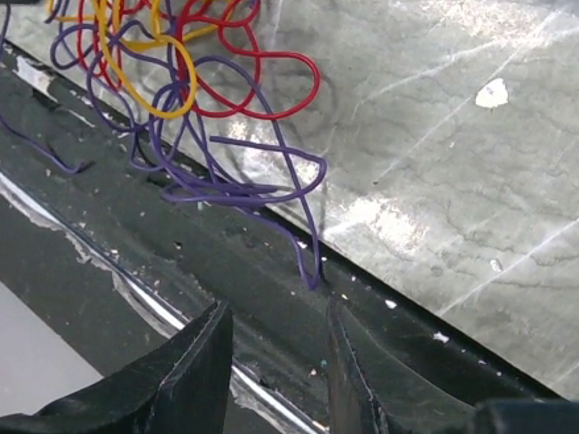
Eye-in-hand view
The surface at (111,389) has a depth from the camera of 8.3 cm.
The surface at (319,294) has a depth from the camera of 19.8 cm.
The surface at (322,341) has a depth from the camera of 19.8 cm.
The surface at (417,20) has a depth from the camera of 17.6 cm.
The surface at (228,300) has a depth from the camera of 21.9 cm.
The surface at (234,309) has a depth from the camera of 21.7 cm.
